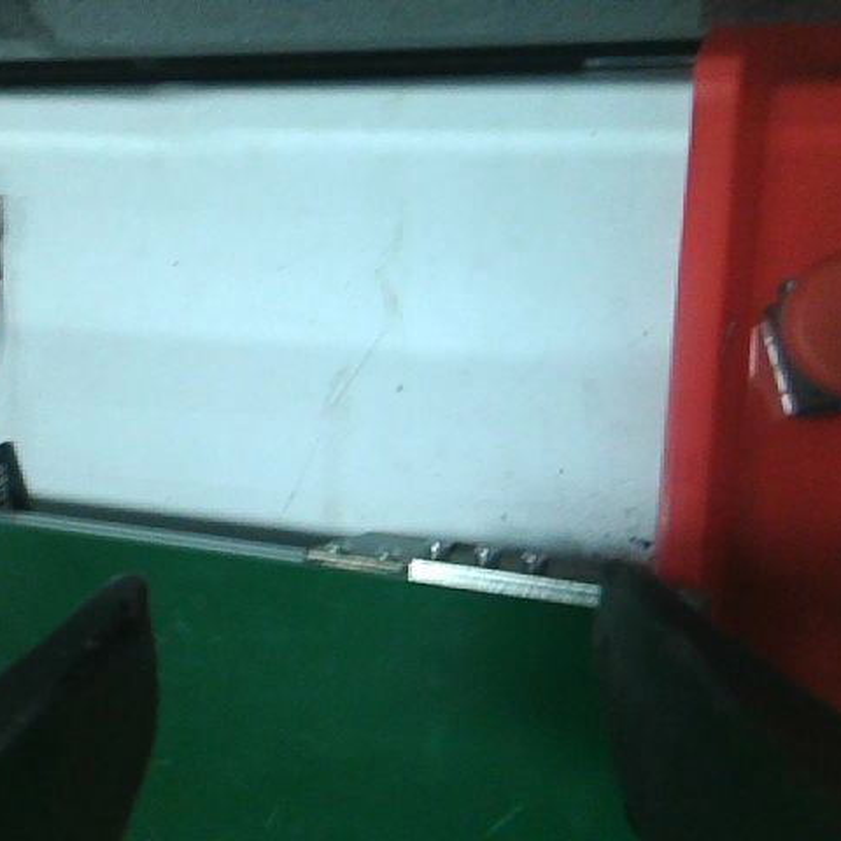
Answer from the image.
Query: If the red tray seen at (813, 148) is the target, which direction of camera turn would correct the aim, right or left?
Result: Right
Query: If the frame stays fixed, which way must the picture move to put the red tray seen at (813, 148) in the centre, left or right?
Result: Left
